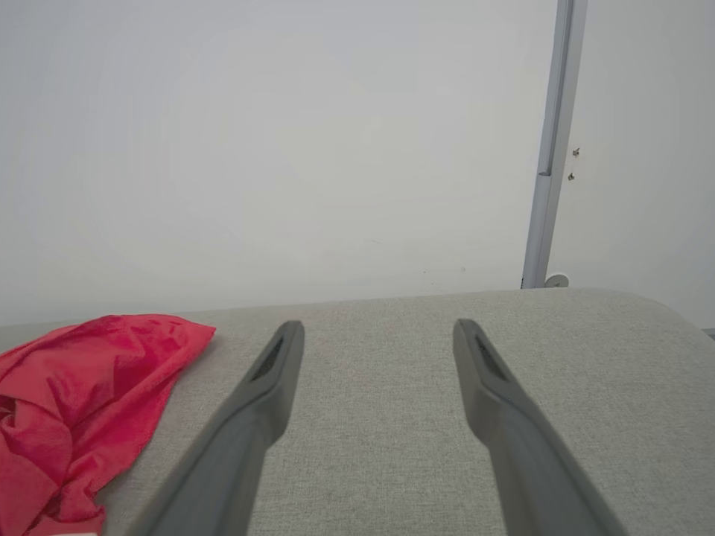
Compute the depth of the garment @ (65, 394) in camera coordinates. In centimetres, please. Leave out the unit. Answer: 28.2
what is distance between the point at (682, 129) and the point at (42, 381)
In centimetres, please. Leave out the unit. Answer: 87.3
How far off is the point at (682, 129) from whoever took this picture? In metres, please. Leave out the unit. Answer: 0.568
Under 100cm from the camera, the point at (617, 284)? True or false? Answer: True
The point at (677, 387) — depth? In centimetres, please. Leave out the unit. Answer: 29.9
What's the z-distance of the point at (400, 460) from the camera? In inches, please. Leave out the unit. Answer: 10.3
